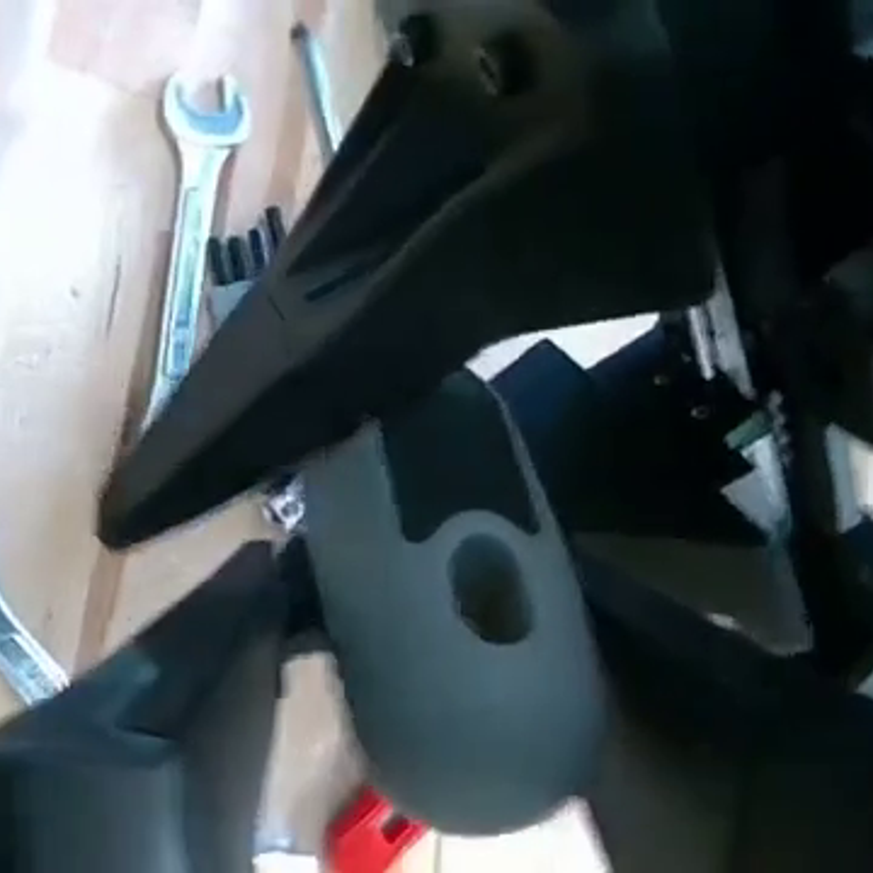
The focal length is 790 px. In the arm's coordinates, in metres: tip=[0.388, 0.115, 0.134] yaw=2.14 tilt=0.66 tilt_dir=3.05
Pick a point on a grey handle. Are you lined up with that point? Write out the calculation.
Grey handle: at (459, 583)
Spot straight below the gripper: (416, 573)
Gap right in the picture ~ -0.006 m (measured parallel to the ground, though from here the point appears right of the landing spot)
Gap up in the picture ~ -0.001 m
Picture right, in the arm's axes = (cos(yaw), sin(yaw)) = (cos(2.14), sin(2.14)) = (-0.539, 0.842)
Picture up, in the arm's axes = (-sin(yaw), cos(yaw)) = (-0.842, -0.539)
Move = gap right * picture right + gap up * picture up = -0.006 * (-0.539, 0.842) + (-0.001) * (-0.842, -0.539) = (0.004, -0.005) m
New position = tip + move = (0.388, 0.115) + (0.004, -0.005) = (0.392, 0.110) m
Length of the move = sqrt(0.004**2 + (-0.005)**2) = 0.006 m
Lined up (within 0.02 m)? 0.006 < 0.02, so yes
